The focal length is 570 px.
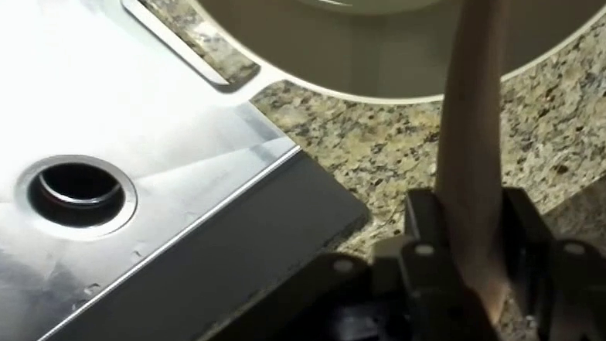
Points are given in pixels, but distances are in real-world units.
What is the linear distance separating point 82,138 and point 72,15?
130 millimetres

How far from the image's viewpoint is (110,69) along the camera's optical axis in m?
0.54

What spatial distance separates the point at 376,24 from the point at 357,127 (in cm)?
10.7

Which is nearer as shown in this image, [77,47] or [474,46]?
[474,46]

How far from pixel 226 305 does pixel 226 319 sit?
0.01 metres

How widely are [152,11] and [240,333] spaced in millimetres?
289

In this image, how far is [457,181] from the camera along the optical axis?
0.15m

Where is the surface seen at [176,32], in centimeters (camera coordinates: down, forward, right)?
(-8.5, 36.0, -7.7)

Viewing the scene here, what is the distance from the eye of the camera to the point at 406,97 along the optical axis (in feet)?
0.93

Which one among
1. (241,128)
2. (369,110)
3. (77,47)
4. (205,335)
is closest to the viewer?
(369,110)

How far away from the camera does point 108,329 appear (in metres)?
0.68

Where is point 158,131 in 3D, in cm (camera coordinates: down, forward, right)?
(-3.9, 59.0, -14.4)

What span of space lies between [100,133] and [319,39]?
344 millimetres

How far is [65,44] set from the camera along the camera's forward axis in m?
0.52

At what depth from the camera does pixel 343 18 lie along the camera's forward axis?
0.33 meters

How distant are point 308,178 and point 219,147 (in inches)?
3.96

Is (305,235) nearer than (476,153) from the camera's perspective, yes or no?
No

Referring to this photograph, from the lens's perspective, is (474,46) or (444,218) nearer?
(444,218)

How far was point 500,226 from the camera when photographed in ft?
0.50

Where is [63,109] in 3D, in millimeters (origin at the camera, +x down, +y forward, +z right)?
(-57, 557, -220)

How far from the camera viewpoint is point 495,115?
0.16 meters

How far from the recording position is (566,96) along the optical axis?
44.2 centimetres

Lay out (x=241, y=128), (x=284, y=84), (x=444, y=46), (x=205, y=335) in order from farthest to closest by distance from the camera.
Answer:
1. (x=241, y=128)
2. (x=205, y=335)
3. (x=284, y=84)
4. (x=444, y=46)
